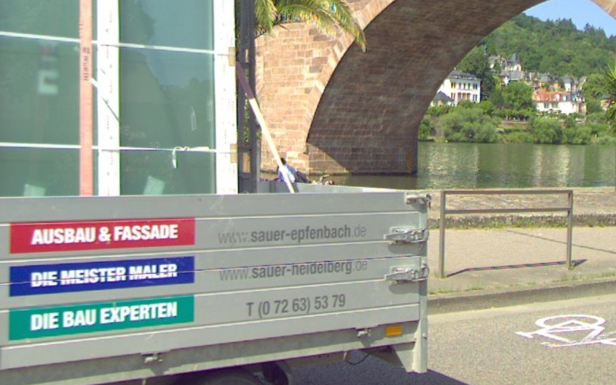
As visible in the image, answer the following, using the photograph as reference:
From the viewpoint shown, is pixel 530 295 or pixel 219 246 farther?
pixel 530 295

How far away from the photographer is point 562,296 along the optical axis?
24.7 ft

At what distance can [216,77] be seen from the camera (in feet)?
13.8

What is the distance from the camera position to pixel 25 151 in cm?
346

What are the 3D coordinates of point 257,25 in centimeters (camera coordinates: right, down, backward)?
(-30, -92, -416)

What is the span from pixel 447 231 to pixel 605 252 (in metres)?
6.62

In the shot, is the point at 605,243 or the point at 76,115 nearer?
the point at 76,115

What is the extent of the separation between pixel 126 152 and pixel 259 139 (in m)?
1.13

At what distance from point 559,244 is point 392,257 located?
5965mm

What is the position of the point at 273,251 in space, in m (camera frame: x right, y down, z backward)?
(-0.16, 0.24, -3.22)

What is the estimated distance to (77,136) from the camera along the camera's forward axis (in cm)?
361

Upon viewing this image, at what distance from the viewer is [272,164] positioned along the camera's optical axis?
177 inches

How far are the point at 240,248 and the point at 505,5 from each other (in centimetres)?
3755

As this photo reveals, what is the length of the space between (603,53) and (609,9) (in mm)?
9030

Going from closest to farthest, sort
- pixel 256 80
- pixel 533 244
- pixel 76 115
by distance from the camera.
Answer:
pixel 76 115
pixel 256 80
pixel 533 244

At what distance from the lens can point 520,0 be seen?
37.5 m

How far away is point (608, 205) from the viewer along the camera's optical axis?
13268mm

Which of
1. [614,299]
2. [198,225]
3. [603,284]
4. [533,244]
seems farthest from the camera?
[533,244]

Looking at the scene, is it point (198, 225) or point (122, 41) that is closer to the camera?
point (198, 225)

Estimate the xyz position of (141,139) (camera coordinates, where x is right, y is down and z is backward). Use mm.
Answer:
(-866, -262, -3712)

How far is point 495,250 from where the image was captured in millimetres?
9378

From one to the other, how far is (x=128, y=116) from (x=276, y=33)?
1.16 meters

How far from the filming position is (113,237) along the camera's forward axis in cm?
283
